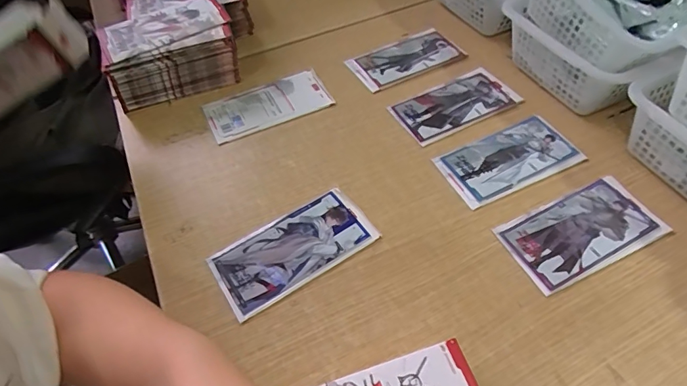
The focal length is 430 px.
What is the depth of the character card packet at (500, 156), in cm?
50.9
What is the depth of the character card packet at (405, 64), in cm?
63.6
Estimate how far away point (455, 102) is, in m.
0.57
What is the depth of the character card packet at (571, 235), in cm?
44.7
